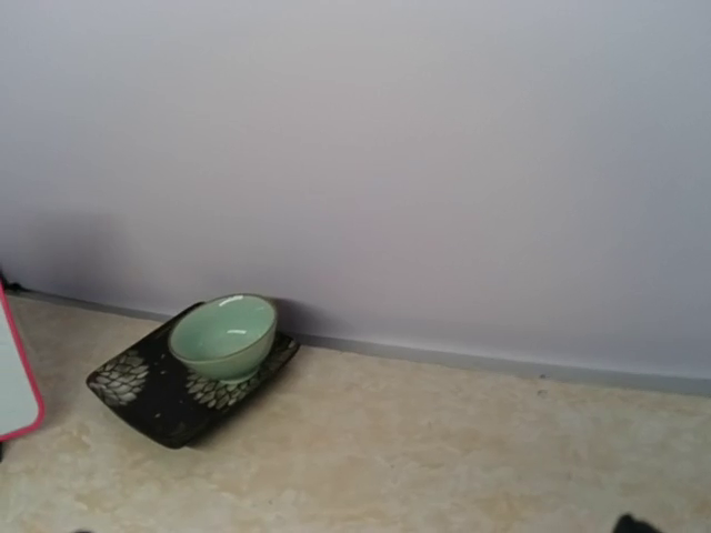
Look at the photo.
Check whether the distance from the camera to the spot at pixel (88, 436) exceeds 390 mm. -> yep
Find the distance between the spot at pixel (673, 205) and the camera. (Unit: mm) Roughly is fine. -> 460
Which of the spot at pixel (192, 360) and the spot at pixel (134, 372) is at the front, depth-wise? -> spot at pixel (192, 360)
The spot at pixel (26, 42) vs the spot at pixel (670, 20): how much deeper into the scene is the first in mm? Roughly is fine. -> 241
